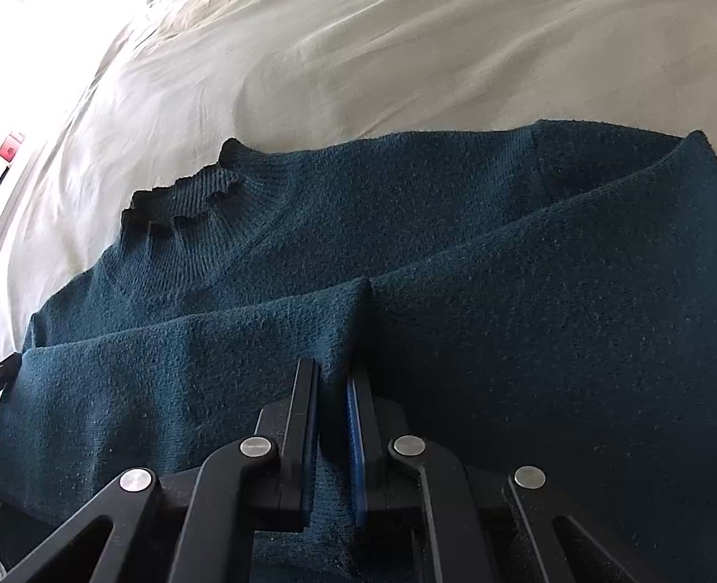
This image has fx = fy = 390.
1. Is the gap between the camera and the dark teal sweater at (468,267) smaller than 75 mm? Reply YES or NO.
NO
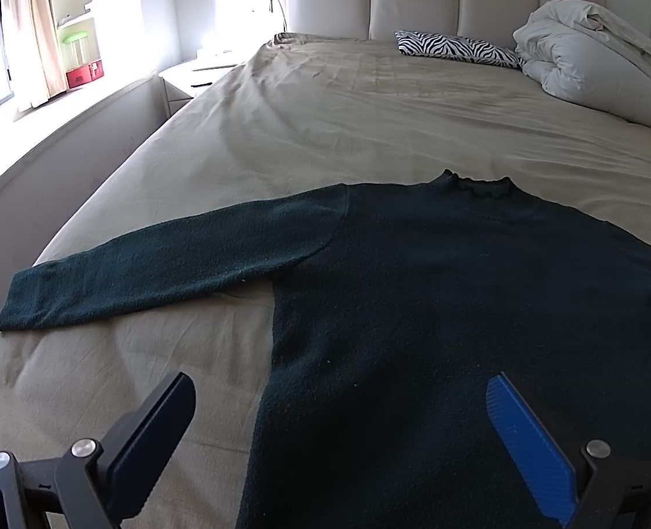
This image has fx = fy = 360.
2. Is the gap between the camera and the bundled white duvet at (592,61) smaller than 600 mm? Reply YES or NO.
NO
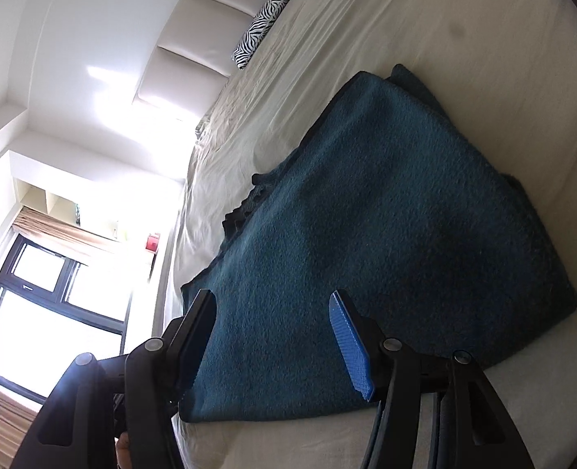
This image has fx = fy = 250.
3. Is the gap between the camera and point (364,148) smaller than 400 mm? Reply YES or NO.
YES
